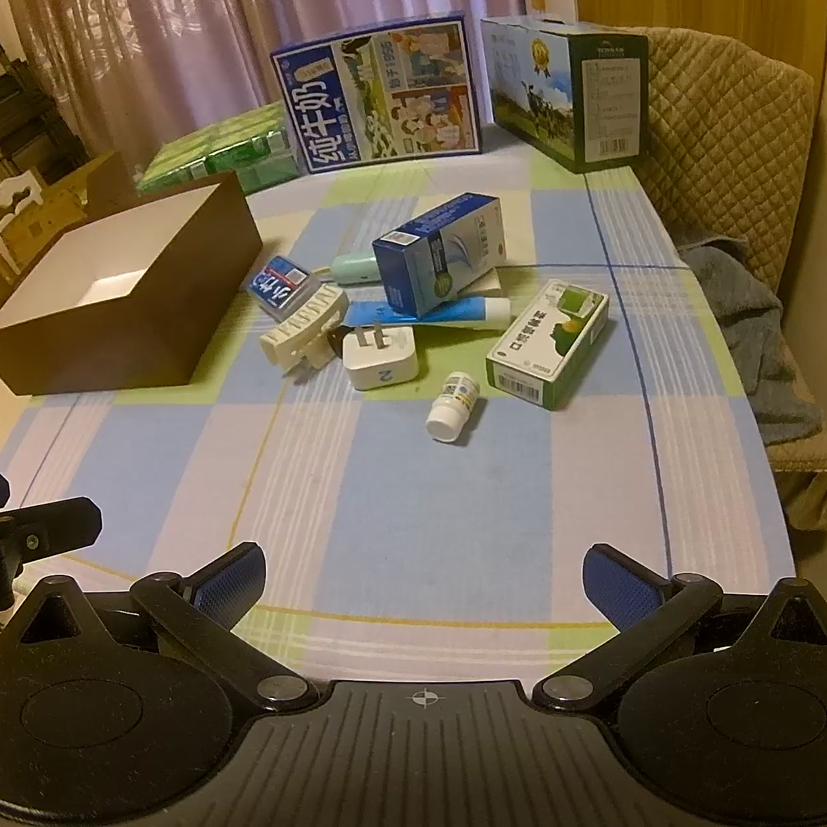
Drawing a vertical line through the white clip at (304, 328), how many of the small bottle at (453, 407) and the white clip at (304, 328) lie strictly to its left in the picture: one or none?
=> none
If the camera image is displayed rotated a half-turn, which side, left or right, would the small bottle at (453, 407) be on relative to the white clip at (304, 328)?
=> left
